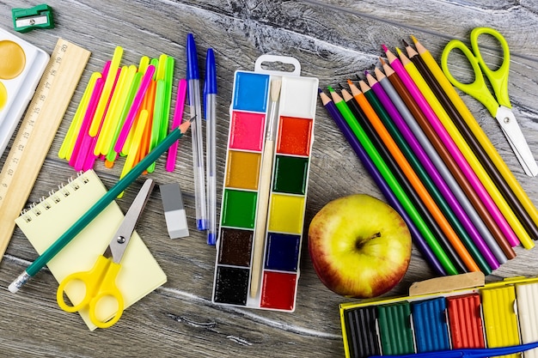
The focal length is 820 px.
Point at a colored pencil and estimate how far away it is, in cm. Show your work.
Pixel: (447, 156)
Edges: (385, 63), (512, 257)
Size in the image = √((512 - 385)² + (257 - 63)²) = 232 px
True size ≈ 17.3 cm
Distance = focal length · true size / size in the image = 820 · 17.3 / 232 = 61.1 cm
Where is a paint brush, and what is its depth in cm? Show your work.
Pixel: (264, 189)
Edges: (253, 297), (276, 79)
Size in the image = √((276 - 253)² + (297 - 79)²) = 219 px
True size ≈ 16.0 cm
Distance = focal length · true size / size in the image = 820 · 16.0 / 219 = 59.9 cm
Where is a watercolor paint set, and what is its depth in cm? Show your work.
Pixel: (245, 177)
Edges: (253, 307), (278, 57)
Size in the image = √((278 - 253)² + (307 - 57)²) = 251 px
True size ≈ 18.5 cm
Distance = focal length · true size / size in the image = 820 · 18.5 / 251 = 60.4 cm
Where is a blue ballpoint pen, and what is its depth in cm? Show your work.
Pixel: (195, 130)
Edges: (190, 33), (202, 229)
Size in the image = √((202 - 190)² + (229 - 33)²) = 196 px
True size ≈ 14.6 cm
Distance = focal length · true size / size in the image = 820 · 14.6 / 196 = 61.1 cm
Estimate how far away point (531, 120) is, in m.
0.628
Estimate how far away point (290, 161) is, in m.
0.604
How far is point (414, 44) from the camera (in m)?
0.624
